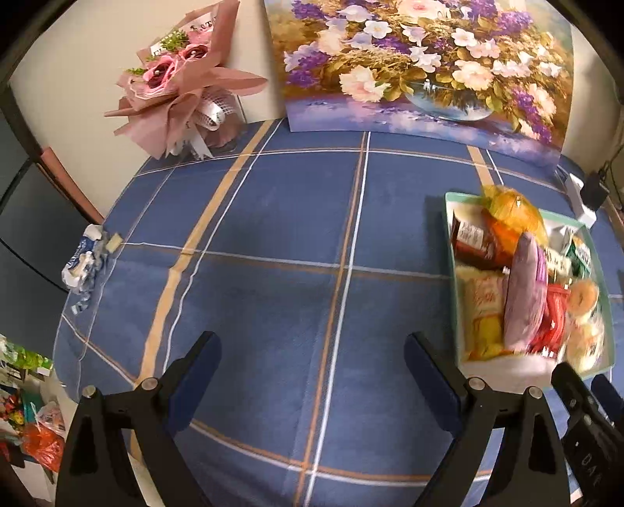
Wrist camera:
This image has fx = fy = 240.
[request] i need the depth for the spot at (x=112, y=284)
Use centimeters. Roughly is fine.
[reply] 33 centimeters
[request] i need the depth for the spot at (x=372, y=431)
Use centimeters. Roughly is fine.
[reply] 18 centimeters
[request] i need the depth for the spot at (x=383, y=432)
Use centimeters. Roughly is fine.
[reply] 17 centimeters
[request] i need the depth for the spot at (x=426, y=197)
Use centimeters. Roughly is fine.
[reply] 29 centimeters
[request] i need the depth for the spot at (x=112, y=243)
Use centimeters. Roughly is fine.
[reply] 37 centimeters
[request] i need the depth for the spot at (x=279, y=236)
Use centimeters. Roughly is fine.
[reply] 30 centimeters
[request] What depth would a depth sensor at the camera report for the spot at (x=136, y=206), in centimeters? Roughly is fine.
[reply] 44 centimeters
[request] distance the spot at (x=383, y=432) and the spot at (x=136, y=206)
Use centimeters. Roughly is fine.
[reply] 61 centimeters
